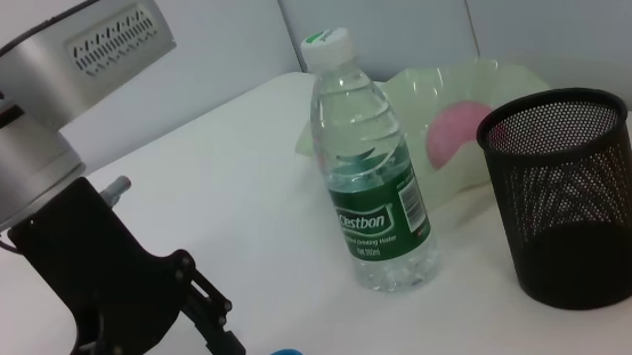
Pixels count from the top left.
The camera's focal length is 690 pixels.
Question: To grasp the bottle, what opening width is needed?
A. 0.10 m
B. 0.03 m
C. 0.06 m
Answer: C. 0.06 m

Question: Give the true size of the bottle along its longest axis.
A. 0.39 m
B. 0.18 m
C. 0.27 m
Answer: B. 0.18 m

